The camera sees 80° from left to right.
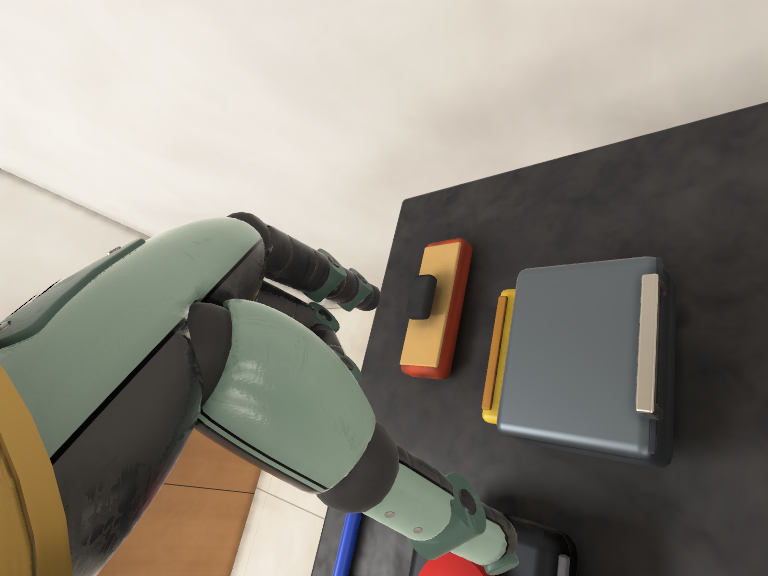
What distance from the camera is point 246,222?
117mm

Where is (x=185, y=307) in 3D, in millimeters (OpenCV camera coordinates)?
(-32, 3, 75)

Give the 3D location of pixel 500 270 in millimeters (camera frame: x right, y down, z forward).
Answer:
(126, -19, 494)

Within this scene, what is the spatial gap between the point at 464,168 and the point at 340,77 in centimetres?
33.0

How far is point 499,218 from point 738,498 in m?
0.33

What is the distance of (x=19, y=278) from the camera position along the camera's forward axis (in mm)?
1635

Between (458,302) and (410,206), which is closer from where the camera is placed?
(458,302)

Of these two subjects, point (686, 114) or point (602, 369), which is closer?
point (602, 369)

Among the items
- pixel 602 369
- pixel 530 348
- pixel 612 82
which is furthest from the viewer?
pixel 612 82

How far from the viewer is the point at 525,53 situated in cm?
69.6

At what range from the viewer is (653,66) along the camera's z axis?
0.67 metres

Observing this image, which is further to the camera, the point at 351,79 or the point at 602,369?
the point at 351,79

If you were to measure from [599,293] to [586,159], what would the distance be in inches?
8.02

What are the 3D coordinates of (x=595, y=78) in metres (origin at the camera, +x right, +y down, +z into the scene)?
(0.328, -0.325, 0.709)

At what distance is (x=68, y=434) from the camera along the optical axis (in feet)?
0.17

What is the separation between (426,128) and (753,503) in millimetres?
780

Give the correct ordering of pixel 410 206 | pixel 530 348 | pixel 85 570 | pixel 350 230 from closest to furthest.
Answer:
1. pixel 85 570
2. pixel 530 348
3. pixel 410 206
4. pixel 350 230

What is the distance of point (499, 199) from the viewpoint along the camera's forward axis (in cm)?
53.4

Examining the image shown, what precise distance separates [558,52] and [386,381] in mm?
546

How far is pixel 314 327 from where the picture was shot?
0.15 metres

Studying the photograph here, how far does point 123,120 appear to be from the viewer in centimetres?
113.5

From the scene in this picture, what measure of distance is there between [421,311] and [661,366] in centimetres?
23.0

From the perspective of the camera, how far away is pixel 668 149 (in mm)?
419
